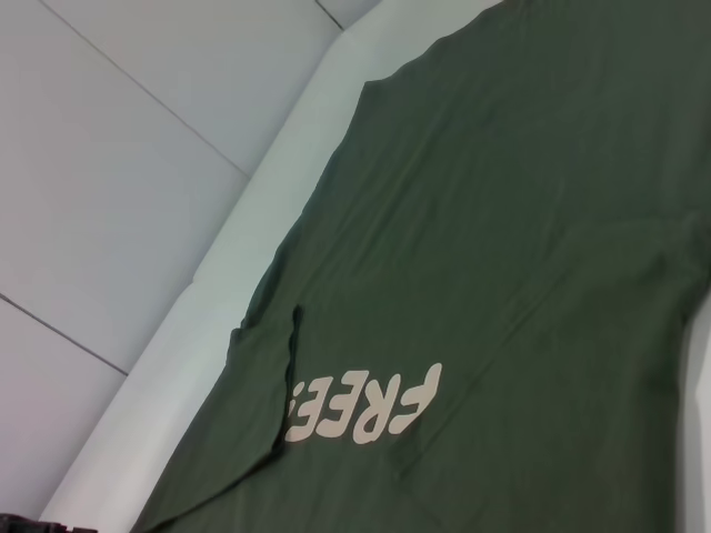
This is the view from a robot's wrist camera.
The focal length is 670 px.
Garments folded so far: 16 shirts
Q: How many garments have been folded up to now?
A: 16 shirts
Q: is the shirt @ x=500, y=223 more distant from the lens than the point @ x=111, y=167
(Y/N)
A: N
Q: In this picture, how far from the camera is the spot at x=1, y=34 in inches? Number only.
A: 36.9
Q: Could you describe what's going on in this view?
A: A dark green garment, which looks like a shirt, is laid out over a white surface, with pale lettering on it that appears upside down. Large light grey panels with thin dark seams fill the upper left, and a bit of something dark pokes in at the lower left corner.
Q: closest to cam between the spot at x=604, y=106 and the spot at x=98, y=76?
A: spot at x=604, y=106
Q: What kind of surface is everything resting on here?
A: It is spread out on a smooth white surface, like a tabletop.
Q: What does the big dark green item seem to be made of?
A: Soft woven or knit fabric
